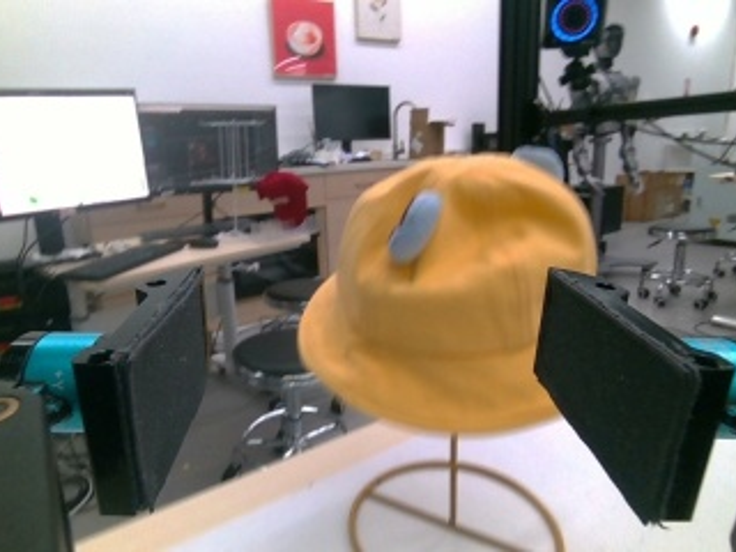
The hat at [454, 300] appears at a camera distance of 0.27 metres.
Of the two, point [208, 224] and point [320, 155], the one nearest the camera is point [208, 224].
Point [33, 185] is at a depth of 1.38 metres.
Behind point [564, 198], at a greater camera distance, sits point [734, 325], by 2.27 metres.
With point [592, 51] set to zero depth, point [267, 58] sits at 1.97 metres.
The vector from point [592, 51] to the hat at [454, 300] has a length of 1.17 metres.
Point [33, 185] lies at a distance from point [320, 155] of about 1.90 metres.
